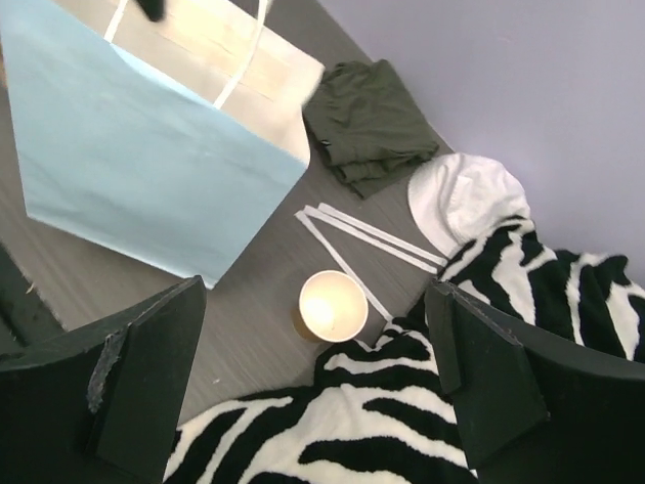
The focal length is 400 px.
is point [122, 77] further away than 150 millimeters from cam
Yes.
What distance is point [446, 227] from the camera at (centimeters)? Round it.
Roughly 69 centimeters.
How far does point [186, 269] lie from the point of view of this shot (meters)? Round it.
Roughly 0.46 meters.
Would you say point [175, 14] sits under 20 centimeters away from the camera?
No.
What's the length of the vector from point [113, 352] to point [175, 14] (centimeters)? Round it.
Roughly 33 centimeters.
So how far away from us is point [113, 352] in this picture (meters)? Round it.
Roughly 0.09 meters.
